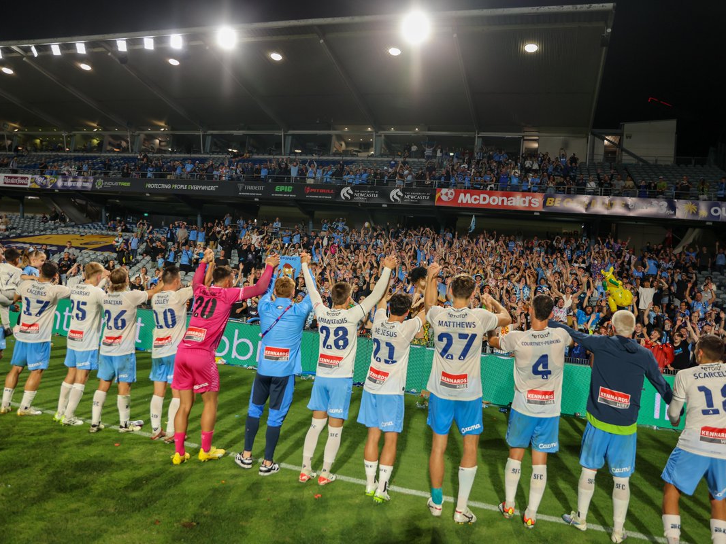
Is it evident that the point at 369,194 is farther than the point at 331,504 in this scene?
Yes

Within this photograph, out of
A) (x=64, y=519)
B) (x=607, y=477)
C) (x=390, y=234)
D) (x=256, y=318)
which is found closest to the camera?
(x=64, y=519)

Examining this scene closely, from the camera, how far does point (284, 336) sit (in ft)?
18.0

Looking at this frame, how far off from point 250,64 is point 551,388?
26.7 metres

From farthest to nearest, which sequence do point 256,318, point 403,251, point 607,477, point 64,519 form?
1. point 403,251
2. point 256,318
3. point 607,477
4. point 64,519

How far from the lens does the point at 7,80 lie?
32539mm

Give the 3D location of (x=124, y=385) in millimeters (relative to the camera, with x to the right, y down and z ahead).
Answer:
(-3479, 1667, 6525)

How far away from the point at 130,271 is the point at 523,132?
2499cm

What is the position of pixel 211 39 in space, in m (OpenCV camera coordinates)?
(-8.22, -12.65, 24.14)

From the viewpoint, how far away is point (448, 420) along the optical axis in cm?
480

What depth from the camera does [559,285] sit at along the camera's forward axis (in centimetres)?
1345

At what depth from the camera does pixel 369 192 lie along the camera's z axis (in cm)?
2409

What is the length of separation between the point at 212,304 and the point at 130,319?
1.72 m

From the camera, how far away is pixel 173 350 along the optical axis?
647 centimetres

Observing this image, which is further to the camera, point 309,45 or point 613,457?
point 309,45

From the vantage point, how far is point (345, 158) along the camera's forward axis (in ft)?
102

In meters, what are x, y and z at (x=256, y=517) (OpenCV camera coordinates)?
(-1.05, 2.44, 4.39)

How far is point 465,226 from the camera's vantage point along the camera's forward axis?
2807 centimetres

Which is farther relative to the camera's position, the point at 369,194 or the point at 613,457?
the point at 369,194

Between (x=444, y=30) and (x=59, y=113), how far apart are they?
109ft

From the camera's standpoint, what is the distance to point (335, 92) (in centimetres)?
2757

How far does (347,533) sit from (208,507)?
1.45 metres

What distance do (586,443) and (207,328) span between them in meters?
4.60
